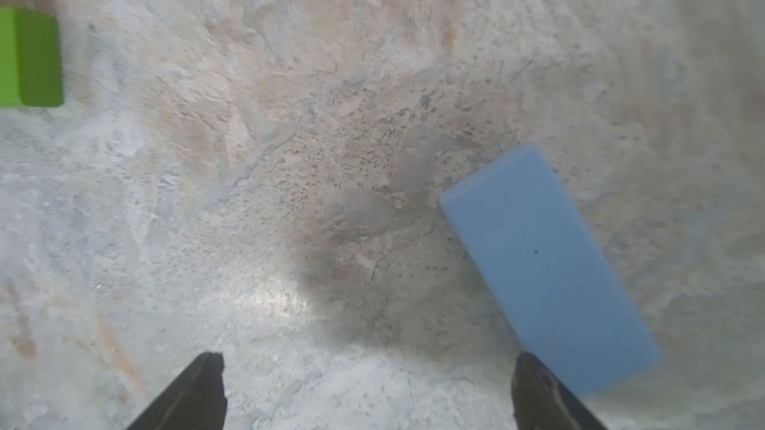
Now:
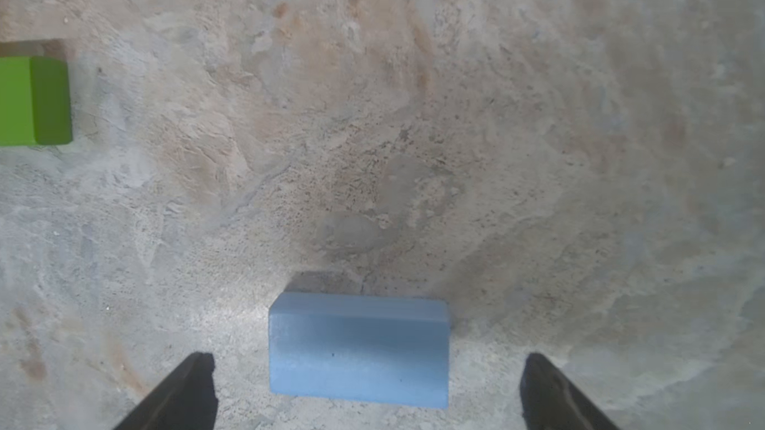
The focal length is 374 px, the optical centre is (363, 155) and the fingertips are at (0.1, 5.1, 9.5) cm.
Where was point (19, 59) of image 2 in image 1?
[3, 10]
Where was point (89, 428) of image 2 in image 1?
[80, 411]
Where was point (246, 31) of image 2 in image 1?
out of view
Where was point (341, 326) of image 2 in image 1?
[348, 318]
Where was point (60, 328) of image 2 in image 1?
[50, 305]
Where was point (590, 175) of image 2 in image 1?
[646, 151]
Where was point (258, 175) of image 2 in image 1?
[260, 144]
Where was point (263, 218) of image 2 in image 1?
[265, 193]
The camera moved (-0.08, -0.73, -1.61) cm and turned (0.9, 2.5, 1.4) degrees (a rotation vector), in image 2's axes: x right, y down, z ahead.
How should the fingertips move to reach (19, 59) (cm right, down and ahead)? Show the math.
Match in image 1: (3, 10)
Lens distortion: small
With the camera's turn undone = (3, 10) rotated by (-0.9, -2.5, -1.4) degrees = (-31, 20)
Parallax in x = -31 - 19 = -50 px
Pixels from centre = -31 - 363 = -394 px
Depth = (focal length * move right - pixels from centre * move ahead) / parallax = (374 * (-0.08) - (-394) * (-1.61)) / (-50) = (-29.92 - 634.34) / (-50) = -664.26 / (-50) = 13.3 cm
Right of the camera: about -12.2 cm
Down from the camera: about -3.2 cm
Offset = (right, down, depth) - fingertips = (-12.2, -3.2, 13.3) - (0.1, 5.1, 9.5) = (-12.3, -8.3, 3.8) cm
Is that point where the fingertips would close? no
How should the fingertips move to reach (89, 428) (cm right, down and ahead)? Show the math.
Match in image 1: (80, 411)
Lens distortion: small
With the camera's turn undone = (80, 411) rotated by (-0.9, -2.5, -1.4) degrees = (57, 436)
Parallax in x = 57 - 89 = -32 px
Pixels from centre = 57 - 363 = -306 px
Depth = (focal length * move right - pixels from centre * move ahead) / parallax = (374 * (-0.08) - (-306) * (-1.61)) / (-32) = (-29.92 - 492.66) / (-32) = -522.58 / (-32) = 16.3 cm
Right of the camera: about -12.0 cm
Down from the camera: about 11.1 cm
Offset = (right, down, depth) - fingertips = (-12.0, 11.1, 16.3) - (0.1, 5.1, 9.5) = (-12.1, 6.0, 6.8) cm
Is that point where the fingertips would close? no
